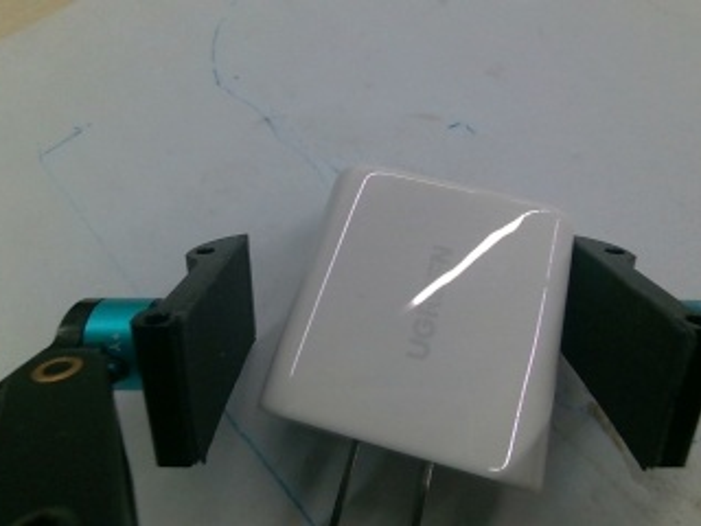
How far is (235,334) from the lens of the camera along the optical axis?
88 millimetres

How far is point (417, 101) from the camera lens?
131mm

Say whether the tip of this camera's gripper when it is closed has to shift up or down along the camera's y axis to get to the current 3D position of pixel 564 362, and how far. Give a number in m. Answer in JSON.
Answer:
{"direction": "down", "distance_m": 0.019}

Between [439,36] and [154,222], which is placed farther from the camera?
[439,36]

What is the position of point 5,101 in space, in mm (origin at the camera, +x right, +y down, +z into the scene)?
(-98, -46, 136)

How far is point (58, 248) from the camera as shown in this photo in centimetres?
11.7

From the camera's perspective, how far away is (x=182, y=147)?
12.8 cm

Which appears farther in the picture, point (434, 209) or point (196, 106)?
point (196, 106)

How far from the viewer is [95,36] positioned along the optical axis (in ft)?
0.475

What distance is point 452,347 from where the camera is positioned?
0.077 m

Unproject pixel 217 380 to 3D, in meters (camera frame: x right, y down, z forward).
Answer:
(-0.022, 0.020, 0.080)

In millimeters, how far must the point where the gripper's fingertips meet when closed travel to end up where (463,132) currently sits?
43

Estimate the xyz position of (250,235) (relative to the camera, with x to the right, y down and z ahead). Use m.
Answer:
(-0.024, -0.007, 0.117)

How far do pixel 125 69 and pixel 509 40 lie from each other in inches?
4.43

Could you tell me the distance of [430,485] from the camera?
0.307 ft

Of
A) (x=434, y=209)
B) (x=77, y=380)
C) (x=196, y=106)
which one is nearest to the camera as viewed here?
(x=77, y=380)

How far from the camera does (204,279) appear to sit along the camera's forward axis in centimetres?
7.9

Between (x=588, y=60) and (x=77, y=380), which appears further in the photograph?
(x=588, y=60)

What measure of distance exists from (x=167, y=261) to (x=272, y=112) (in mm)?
49

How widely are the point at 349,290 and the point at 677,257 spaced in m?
0.083

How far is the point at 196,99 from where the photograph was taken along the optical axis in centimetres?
13.4

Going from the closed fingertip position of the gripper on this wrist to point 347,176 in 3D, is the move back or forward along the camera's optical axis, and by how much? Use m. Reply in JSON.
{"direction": "back", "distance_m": 0.020}

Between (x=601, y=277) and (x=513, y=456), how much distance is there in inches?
1.25

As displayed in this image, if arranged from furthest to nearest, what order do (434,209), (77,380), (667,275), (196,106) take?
(196,106), (667,275), (434,209), (77,380)

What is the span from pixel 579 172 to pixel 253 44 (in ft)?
0.325

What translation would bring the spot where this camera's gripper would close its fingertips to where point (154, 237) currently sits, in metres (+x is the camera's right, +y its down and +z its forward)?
(-0.060, -0.008, 0.006)

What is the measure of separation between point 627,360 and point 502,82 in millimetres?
91
